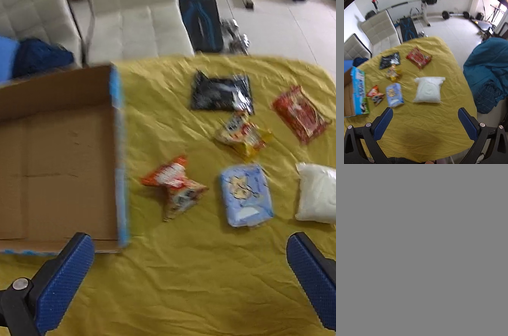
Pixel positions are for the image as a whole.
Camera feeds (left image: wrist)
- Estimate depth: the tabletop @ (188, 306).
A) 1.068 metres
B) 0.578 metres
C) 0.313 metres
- C
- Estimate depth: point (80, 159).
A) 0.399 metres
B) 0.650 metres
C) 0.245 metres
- A
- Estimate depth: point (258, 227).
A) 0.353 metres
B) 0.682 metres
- A
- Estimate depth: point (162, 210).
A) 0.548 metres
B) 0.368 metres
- B
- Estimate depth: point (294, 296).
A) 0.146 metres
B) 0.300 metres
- B
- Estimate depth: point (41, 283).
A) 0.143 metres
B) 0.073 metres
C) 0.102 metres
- B
